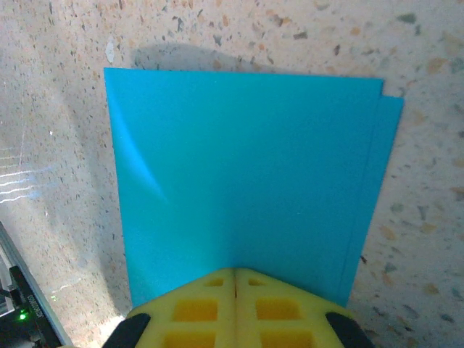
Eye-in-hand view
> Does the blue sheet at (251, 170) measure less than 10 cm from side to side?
Yep.
